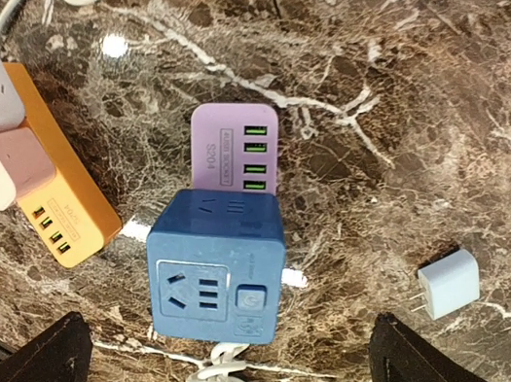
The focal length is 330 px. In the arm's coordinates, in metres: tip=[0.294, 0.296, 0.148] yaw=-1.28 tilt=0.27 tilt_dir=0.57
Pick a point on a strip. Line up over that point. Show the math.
Strip: at (235, 142)
Spot straight below the gripper: (239, 272)
Gap right in the picture ≈ -0.006 m
Gap up in the picture ≈ 0.048 m
Picture right, in the arm's axes = (cos(yaw), sin(yaw)) = (cos(-1.28), sin(-1.28)) = (0.287, -0.958)
Picture up, in the arm's axes = (-sin(yaw), cos(yaw)) = (0.958, 0.287)
Move = gap right × picture right + gap up × picture up = -0.006 × (0.287, -0.958) + 0.048 × (0.958, 0.287) = (0.044, 0.020) m
Goal = tip + move = (0.294, 0.296) + (0.044, 0.020) = (0.338, 0.316) m
Length of the move = √(0.044² + 0.020²) = 0.048 m
Lined up before moving (within 0.02 m)? 0.048 ≥ 0.02, so no
